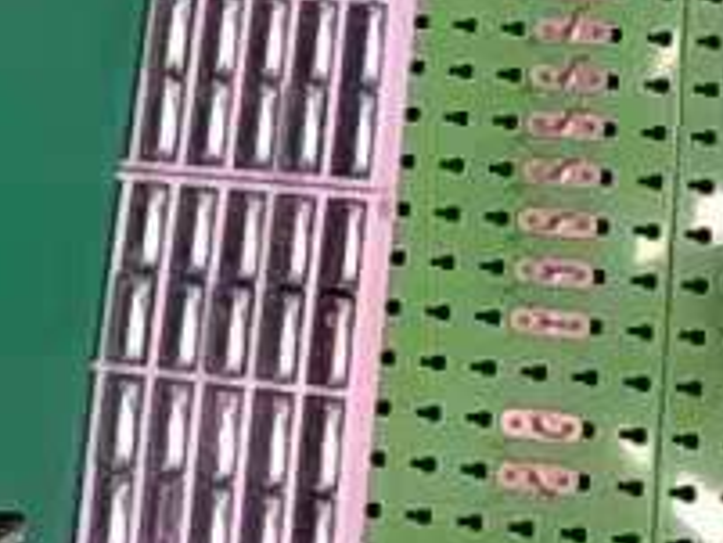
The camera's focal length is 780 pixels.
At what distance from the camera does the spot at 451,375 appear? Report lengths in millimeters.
751 mm
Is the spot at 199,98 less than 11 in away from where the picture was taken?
no
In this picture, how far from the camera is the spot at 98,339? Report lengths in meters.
0.660 m
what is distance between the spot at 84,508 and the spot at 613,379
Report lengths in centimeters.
47.1 cm
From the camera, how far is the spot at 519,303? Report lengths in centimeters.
74.2 cm
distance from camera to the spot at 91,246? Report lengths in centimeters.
63.5 cm
